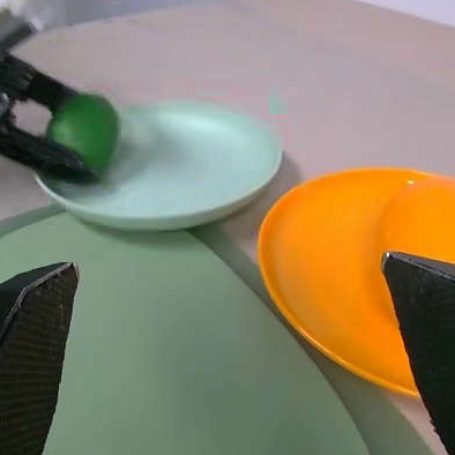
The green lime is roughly 0.05m across.
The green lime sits 0.34m from the camera.
